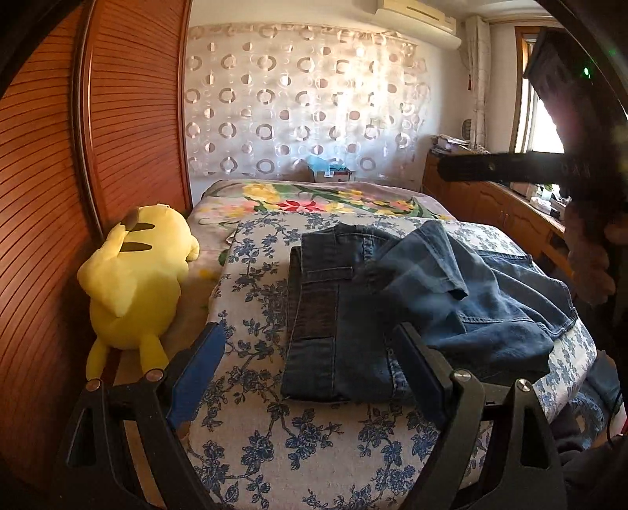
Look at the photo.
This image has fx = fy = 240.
Estimate the distance from the camera to the blue-flowered bedspread seen at (314, 439). (Unit: millimetres) Answer in a sentence. Not visible? Then just say n/a.
The camera is 149 mm from the blue-flowered bedspread seen at (314, 439).
Tell which is farther away: the bright flowered blanket seen at (325, 201) or the spot at (478, 128). Answer in a sentence. Not visible? Then just say n/a.
The spot at (478, 128) is the farther one.
The spot at (188, 200) — depth (millimetres)? Tell me briefly.
About 1119 mm from the camera.
Point to a wooden sideboard, then give the depth in millimetres. Not visible? Then just say n/a.
(490, 204), 1303 mm
Could you estimate how far the spot at (427, 250) is from the camera (millimetres)? Answer in a sentence.
It's 234 mm away.
